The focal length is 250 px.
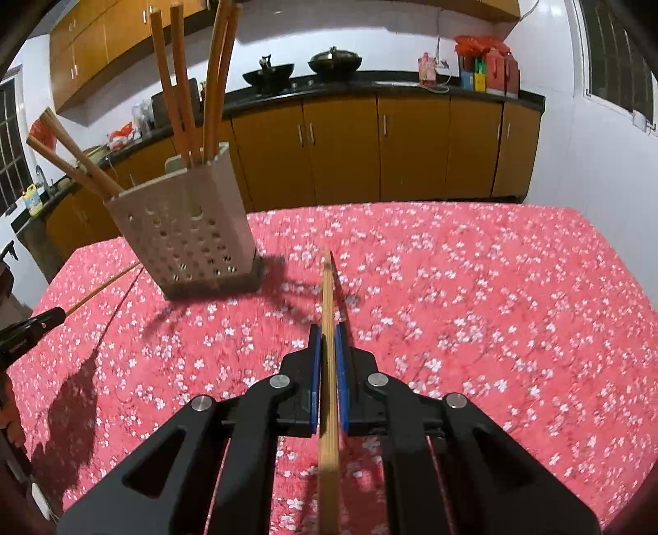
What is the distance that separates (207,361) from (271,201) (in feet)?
4.429

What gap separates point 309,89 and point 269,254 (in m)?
1.180

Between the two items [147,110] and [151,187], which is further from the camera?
[147,110]

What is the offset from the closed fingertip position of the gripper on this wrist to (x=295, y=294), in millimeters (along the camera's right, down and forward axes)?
(-34, -9, 123)

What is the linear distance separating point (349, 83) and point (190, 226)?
1345 millimetres

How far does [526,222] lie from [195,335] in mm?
482

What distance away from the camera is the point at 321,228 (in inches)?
13.20

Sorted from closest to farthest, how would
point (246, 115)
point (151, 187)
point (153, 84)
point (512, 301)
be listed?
point (151, 187), point (512, 301), point (246, 115), point (153, 84)

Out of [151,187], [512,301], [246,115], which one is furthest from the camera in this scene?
[246,115]

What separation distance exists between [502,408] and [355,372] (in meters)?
0.155

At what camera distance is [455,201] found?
4.839ft

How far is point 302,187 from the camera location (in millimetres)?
1393

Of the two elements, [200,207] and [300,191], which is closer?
[200,207]

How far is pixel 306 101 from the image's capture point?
1061 millimetres

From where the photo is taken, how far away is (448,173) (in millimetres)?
1337

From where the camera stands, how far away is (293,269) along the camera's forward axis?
0.920 ft

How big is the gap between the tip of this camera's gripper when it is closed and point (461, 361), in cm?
12.3

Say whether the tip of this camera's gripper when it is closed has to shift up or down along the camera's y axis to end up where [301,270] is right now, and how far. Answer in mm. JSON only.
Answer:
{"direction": "up", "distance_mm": 33}

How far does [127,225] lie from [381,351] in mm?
263

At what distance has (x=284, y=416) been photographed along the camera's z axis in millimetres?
62

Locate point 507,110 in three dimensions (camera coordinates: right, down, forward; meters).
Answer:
(1.073, -0.939, 1.014)

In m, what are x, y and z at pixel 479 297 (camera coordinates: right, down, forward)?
(0.152, 0.030, 0.223)

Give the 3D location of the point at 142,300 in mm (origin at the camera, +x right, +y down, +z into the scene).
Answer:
(-244, 43, 266)

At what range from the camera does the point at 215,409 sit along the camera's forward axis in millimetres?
58

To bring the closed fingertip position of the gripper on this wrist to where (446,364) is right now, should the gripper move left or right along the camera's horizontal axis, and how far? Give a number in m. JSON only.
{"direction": "right", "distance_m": 0.093}

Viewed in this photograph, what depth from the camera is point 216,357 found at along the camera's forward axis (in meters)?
0.203

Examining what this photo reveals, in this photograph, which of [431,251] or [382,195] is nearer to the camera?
[431,251]
